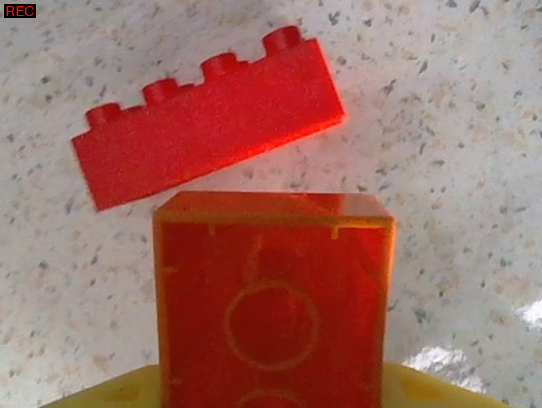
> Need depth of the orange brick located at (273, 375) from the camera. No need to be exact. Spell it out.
three inches
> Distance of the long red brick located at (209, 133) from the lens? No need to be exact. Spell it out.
five inches
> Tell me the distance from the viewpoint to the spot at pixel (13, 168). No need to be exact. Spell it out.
seven inches
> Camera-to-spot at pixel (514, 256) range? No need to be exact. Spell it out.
six inches
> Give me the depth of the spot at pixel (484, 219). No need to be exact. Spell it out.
six inches
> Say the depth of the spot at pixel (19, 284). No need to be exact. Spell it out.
seven inches
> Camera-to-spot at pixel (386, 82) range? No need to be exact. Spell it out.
six inches
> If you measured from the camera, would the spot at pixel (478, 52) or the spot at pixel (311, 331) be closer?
the spot at pixel (311, 331)
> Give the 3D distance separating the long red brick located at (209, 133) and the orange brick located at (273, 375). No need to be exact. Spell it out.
three inches
